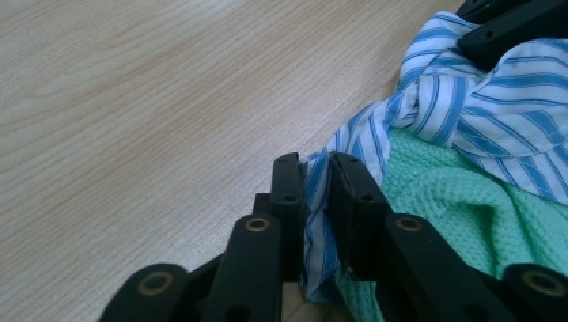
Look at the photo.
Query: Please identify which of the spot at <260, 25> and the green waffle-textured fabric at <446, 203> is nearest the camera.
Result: the green waffle-textured fabric at <446, 203>
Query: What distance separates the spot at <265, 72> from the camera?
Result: 13.0 centimeters
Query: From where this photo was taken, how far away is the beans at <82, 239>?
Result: not in this picture
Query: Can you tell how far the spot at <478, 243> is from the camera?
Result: 8.9 centimeters
